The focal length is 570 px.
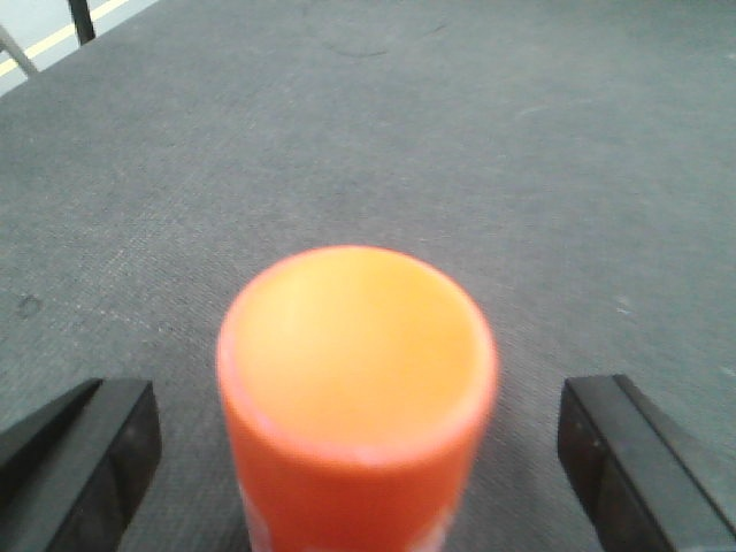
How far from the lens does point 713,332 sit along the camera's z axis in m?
0.20

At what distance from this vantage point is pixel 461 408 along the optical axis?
0.07 metres

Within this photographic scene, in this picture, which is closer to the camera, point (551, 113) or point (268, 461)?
point (268, 461)

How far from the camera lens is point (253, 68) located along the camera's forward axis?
0.30 metres

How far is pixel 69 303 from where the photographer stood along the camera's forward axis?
186mm

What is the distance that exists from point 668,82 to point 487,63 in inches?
4.06

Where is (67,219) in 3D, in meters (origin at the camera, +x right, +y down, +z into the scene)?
(-0.108, -0.013, 0.214)

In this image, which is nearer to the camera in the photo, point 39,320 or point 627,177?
point 39,320

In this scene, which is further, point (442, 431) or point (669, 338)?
point (669, 338)

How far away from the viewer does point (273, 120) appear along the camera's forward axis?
27.0cm

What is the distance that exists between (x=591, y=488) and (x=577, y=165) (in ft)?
0.65

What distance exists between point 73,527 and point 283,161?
190mm

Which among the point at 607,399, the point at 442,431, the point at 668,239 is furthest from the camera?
the point at 668,239

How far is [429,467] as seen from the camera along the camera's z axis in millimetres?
73

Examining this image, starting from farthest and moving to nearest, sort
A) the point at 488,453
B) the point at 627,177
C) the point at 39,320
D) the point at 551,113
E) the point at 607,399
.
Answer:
1. the point at 551,113
2. the point at 627,177
3. the point at 39,320
4. the point at 488,453
5. the point at 607,399

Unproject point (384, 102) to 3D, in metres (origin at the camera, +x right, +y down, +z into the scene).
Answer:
(0.014, -0.076, 0.288)

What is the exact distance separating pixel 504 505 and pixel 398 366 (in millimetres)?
89

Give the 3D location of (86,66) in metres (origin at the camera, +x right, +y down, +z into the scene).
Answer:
(-0.139, -0.096, 0.295)

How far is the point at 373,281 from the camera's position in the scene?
9.3 centimetres

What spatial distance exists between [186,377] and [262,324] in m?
0.09

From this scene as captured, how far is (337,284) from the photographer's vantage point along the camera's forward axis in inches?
3.61

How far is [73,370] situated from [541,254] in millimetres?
164

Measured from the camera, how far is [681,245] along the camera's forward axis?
22.8 centimetres
